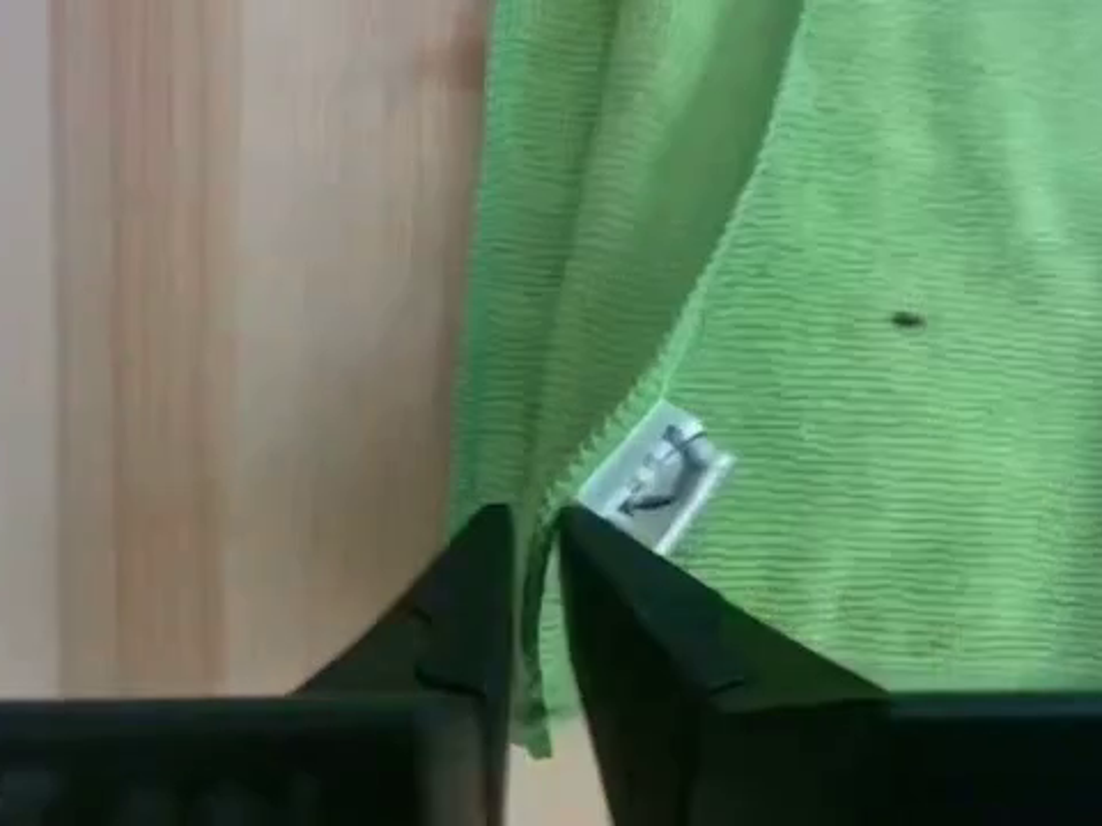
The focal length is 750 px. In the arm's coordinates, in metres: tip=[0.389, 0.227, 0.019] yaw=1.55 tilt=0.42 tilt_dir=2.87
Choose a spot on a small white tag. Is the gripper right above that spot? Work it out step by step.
Small white tag: pixel (653, 485)
Where the gripper would land: (530, 525)
Error right in the picture: about 0.022 m
Error up in the picture: about 0.007 m
Picture right, in the arm's axes = (cos(yaw), sin(yaw)) = (cos(1.55), sin(1.55)) = (0.021, 1.000)
Picture up, in the arm's axes = (-sin(yaw), cos(yaw)) = (-1.000, 0.021)
Move = error right * picture right + error up * picture up = 0.022 * (0.021, 1.000) + 0.007 * (-1.000, 0.021) = (-0.007, 0.022) m
Target = tip + move = (0.389, 0.227) + (-0.007, 0.022) = (0.382, 0.249) m
Length of the move = sqrt((-0.007)^2 + 0.022^2) = 0.023 m
Lined up (within 0.02 m)? 0.023 >= 0.02, so no
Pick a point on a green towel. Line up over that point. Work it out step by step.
Green towel: pixel (850, 207)
Where the gripper would land: (530, 525)
Error right in the picture: about 0.063 m
Error up in the picture: about 0.059 m
Picture right, in the arm's axes = (cos(yaw), sin(yaw)) = (cos(1.55), sin(1.55)) = (0.021, 1.000)
Picture up, in the arm's axes = (-sin(yaw), cos(yaw)) = (-1.000, 0.021)
Move = error right * picture right + error up * picture up = 0.063 * (0.021, 1.000) + 0.059 * (-1.000, 0.021) = (-0.058, 0.064) m
Target = tip + move = (0.389, 0.227) + (-0.058, 0.064) = (0.331, 0.291) m
Length of the move = sqrt((-0.058)^2 + 0.064^2) = 0.086 m
Lined up already (within 0.02 m)? 0.086 >= 0.02, so no
